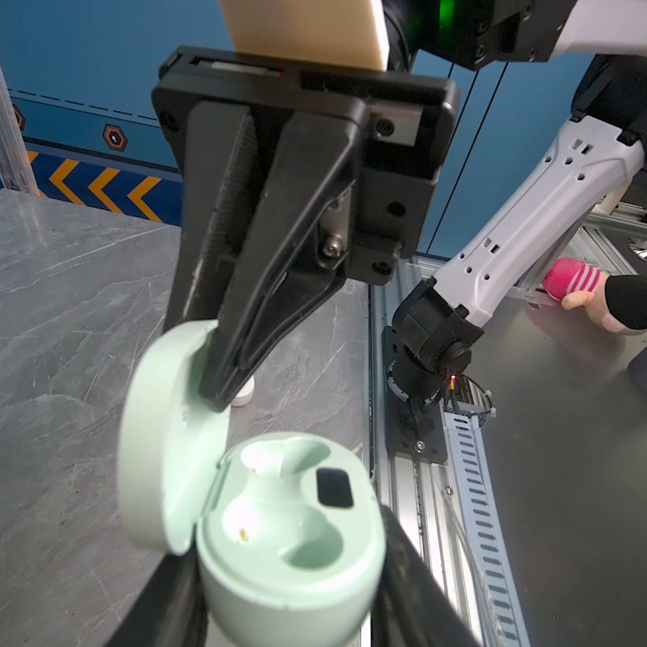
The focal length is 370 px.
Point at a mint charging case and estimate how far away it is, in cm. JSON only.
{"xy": [276, 504], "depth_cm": 7.9}
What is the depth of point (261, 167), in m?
0.128
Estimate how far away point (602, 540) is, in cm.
40.2
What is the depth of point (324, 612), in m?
0.065
